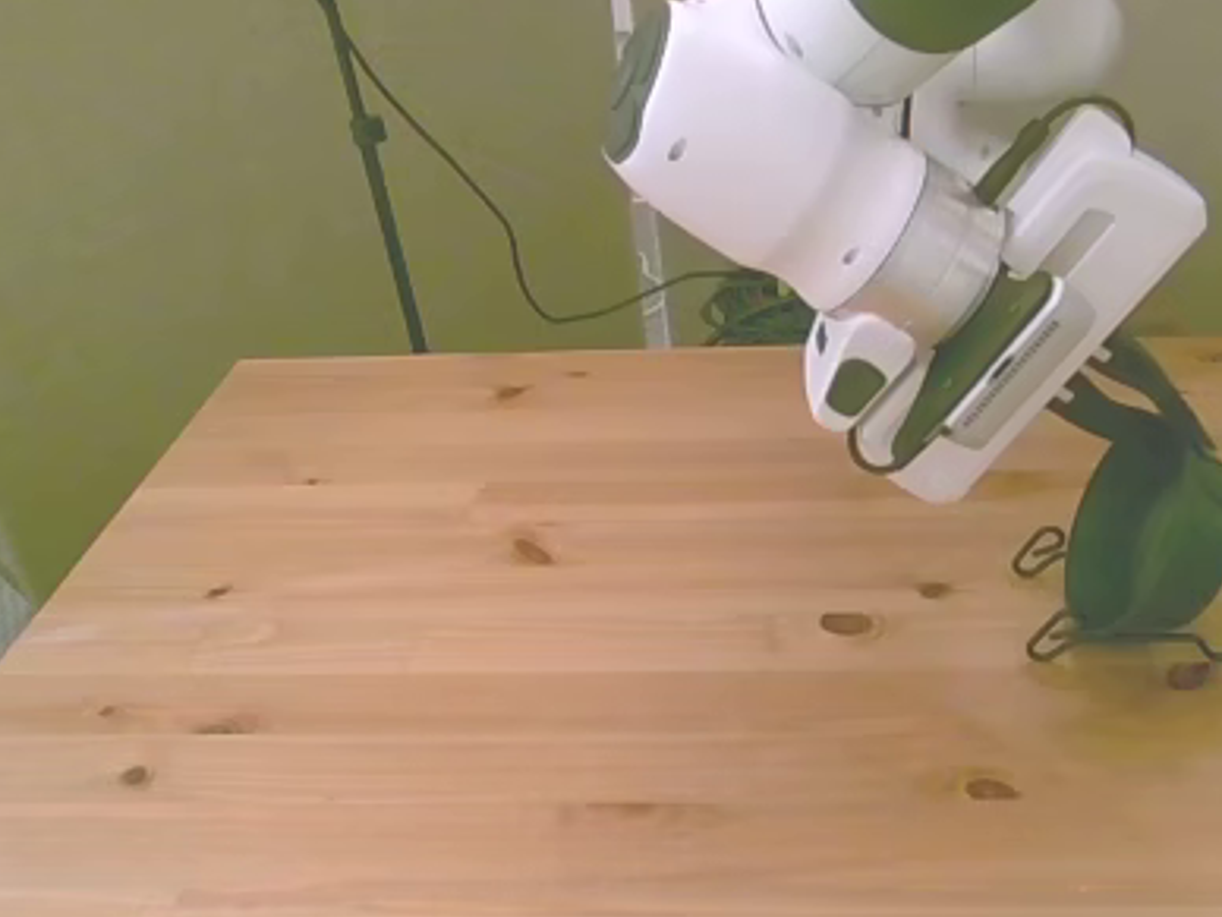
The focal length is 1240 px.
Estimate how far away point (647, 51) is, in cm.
50.1
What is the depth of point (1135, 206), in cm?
55.1
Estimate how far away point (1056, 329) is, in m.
0.583
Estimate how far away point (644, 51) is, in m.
0.504
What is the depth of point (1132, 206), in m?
0.551
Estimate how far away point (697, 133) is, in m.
0.499
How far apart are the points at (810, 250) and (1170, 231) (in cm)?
16.5
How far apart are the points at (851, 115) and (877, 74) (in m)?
0.024
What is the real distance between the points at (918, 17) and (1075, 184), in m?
0.105
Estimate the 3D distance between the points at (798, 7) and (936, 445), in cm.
21.8
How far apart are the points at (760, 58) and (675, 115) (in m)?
0.046
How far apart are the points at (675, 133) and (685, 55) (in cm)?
3.2
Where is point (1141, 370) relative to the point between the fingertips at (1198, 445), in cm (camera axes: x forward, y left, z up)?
-4.1, 4.1, 3.7
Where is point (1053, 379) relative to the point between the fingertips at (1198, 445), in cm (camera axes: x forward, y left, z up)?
-4.8, 8.6, 3.2
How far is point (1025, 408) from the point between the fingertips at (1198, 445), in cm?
10.8
